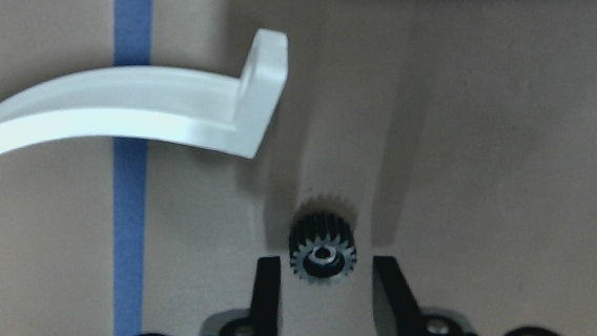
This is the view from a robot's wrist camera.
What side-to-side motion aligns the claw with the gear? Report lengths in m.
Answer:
0.002 m to the left
